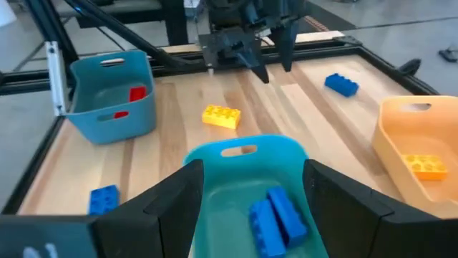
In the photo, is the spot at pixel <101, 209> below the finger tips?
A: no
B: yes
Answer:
B: yes
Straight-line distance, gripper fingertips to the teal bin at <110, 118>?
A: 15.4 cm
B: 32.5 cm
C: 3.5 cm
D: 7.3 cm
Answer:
B: 32.5 cm
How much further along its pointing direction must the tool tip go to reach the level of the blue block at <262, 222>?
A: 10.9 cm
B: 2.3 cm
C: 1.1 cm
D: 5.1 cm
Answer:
A: 10.9 cm
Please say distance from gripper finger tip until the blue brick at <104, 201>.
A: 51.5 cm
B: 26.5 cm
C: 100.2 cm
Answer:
B: 26.5 cm
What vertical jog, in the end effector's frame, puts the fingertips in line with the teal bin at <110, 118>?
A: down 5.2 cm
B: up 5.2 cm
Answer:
A: down 5.2 cm
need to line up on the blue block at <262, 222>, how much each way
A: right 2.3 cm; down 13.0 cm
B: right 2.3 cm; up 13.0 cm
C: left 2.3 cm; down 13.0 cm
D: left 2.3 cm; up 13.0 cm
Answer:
A: right 2.3 cm; down 13.0 cm
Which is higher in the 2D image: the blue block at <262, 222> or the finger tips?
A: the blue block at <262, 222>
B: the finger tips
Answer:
B: the finger tips
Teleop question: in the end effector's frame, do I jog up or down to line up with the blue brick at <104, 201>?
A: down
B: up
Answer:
A: down
